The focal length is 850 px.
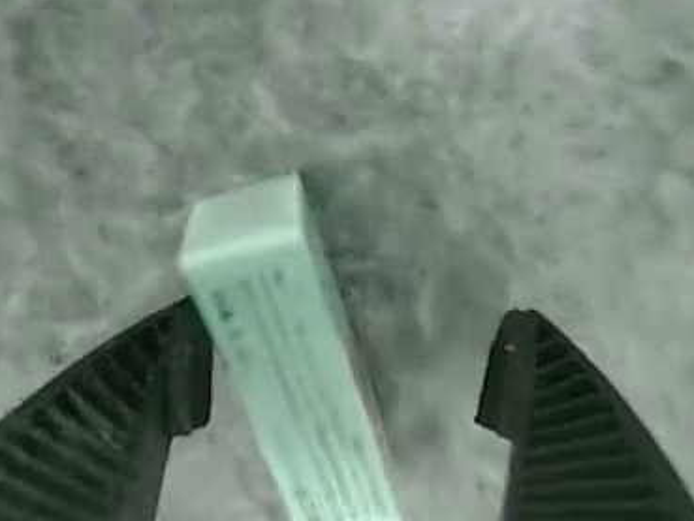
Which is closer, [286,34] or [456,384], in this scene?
[286,34]

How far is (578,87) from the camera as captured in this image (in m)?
0.110

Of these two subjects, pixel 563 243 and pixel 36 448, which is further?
pixel 563 243

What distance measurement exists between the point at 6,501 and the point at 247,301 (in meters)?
0.034

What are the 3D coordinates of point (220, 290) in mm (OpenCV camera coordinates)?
(-15, 4, 103)

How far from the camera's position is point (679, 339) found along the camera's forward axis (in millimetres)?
132

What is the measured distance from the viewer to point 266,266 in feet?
0.334

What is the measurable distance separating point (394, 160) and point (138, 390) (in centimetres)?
4.5

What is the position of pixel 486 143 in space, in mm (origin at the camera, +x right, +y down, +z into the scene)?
(18, -15, 113)

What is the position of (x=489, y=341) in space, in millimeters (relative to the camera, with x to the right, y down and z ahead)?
(21, 12, 130)

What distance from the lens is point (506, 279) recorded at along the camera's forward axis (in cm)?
12.4

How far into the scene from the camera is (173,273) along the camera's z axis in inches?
4.74

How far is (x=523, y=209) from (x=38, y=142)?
6.6 cm

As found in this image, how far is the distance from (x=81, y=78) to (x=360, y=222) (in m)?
0.042

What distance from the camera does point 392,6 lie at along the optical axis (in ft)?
0.336

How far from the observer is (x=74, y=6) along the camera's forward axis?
9.9cm

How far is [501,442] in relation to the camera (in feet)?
0.464

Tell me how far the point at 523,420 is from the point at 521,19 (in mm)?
49

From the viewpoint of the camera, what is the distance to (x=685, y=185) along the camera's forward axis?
0.118 m

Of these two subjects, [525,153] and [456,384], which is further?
[456,384]

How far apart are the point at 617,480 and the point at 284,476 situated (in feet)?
0.148
